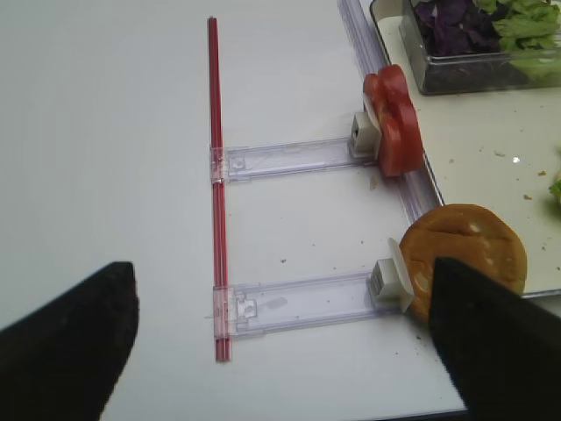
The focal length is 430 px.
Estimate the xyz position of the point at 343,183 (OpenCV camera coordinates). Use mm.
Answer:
(56, -5, 389)

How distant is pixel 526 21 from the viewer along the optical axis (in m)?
0.47

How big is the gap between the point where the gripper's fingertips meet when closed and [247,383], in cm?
21.1

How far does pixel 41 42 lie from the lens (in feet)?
1.70

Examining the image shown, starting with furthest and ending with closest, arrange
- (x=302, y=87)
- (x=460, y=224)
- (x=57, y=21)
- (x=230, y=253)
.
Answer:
(x=57, y=21), (x=302, y=87), (x=230, y=253), (x=460, y=224)

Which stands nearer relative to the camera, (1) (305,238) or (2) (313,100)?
(1) (305,238)

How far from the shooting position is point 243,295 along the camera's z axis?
336 mm

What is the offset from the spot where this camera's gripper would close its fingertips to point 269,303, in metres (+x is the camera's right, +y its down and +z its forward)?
(-0.010, 0.060, 0.210)

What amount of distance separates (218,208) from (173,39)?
24.6cm

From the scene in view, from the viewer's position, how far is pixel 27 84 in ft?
1.57

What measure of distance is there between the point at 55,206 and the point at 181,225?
4.67 inches

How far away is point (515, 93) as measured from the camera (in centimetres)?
43.7

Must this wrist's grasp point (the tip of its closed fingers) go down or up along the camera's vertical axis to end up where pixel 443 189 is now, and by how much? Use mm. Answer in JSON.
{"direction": "up", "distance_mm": 28}

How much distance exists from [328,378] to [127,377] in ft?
0.76

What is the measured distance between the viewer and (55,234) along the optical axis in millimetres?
373

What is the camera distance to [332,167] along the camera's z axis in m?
0.40

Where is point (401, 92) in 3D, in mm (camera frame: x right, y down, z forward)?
(97, -78, 346)

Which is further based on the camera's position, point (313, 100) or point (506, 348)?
point (313, 100)

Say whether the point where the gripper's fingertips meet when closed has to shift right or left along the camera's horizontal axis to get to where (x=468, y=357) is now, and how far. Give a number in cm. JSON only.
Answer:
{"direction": "right", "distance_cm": 3.6}

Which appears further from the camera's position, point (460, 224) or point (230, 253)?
point (230, 253)

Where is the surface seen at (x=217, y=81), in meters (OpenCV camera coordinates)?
(-0.070, -0.118, 0.469)

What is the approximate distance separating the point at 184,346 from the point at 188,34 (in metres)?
0.36

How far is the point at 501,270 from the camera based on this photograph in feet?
0.90

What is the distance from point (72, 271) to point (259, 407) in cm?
18.6

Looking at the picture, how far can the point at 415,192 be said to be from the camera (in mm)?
376

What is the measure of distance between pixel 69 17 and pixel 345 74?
355 millimetres

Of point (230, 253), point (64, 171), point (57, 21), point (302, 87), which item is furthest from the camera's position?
point (57, 21)
